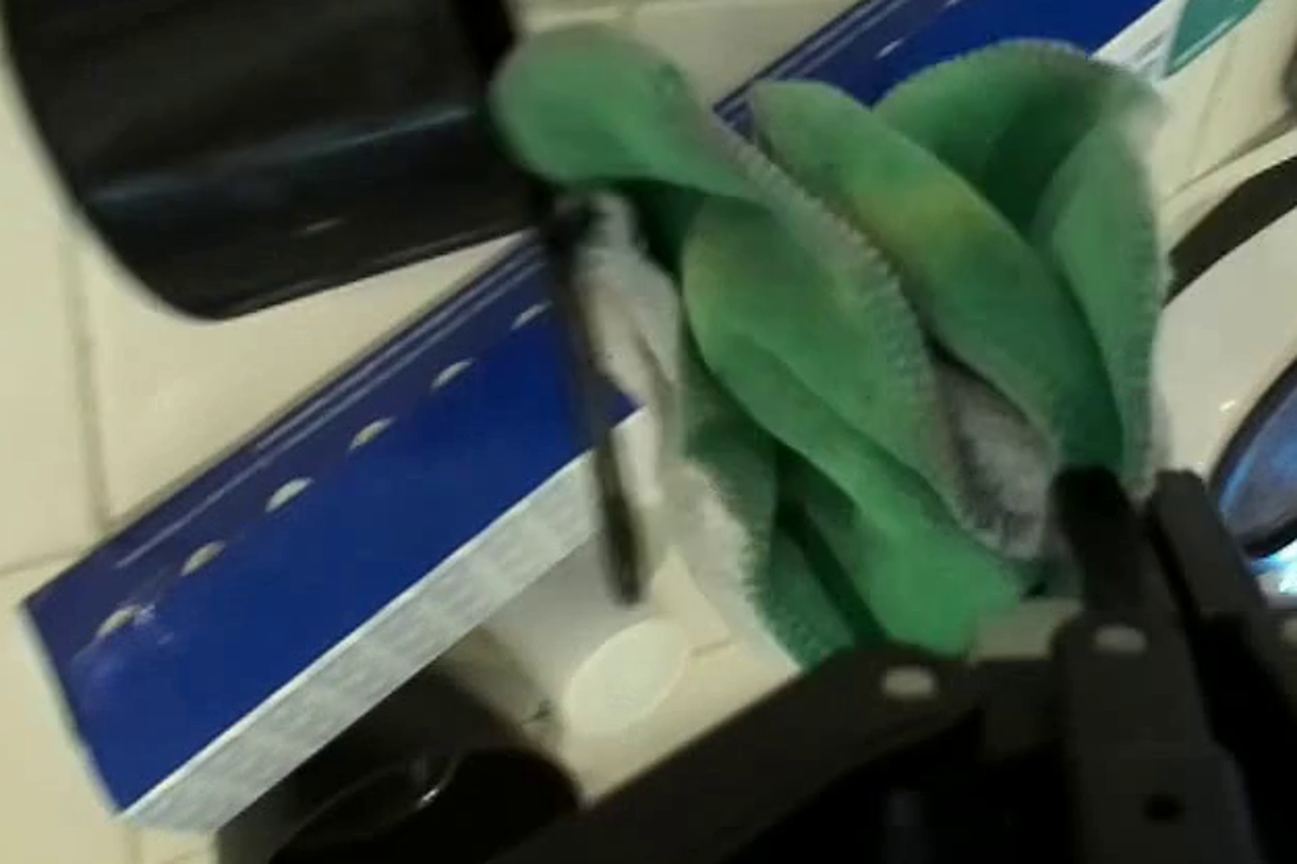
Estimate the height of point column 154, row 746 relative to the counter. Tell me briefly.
Measured up from the counter, point column 154, row 746 is at 58 mm.
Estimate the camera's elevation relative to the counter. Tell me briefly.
The lens's height over the counter is 273 mm.
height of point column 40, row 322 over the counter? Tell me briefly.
Relative to the counter, the height of point column 40, row 322 is 0 mm.
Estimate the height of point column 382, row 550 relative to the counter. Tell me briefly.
Point column 382, row 550 is 51 mm above the counter.
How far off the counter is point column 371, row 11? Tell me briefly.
Measured up from the counter, point column 371, row 11 is at 72 mm.
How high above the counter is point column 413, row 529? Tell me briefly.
Relative to the counter, the height of point column 413, row 529 is 51 mm.
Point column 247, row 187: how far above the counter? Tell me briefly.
Point column 247, row 187 is 68 mm above the counter.
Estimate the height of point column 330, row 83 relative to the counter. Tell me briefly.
Point column 330, row 83 is 72 mm above the counter.
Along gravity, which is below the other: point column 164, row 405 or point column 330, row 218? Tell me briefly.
The one that's lower is point column 164, row 405.
